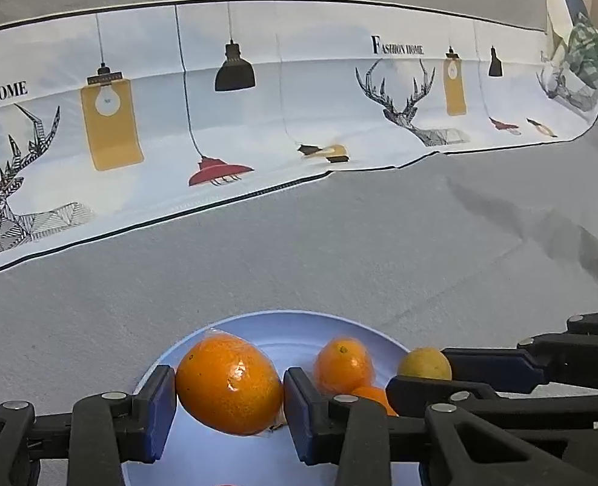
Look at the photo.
- Estimate how far from the lens the spot at (534, 124) is.
- I'd estimate 34.7 inches.
- I need to know: is the spot at (416, 90) nearer the camera than the spot at (37, 428) is?
- nope
- Out of the spot at (357, 140) and the spot at (56, 264), which one is the farther away?
- Probably the spot at (357, 140).
- Does the spot at (60, 82) or the spot at (478, 117) sit farther from the camera?
- the spot at (478, 117)
- Could you tell me how far apart the spot at (37, 428) and the spot at (416, 90) really are?
- That's roughly 30.3 inches.
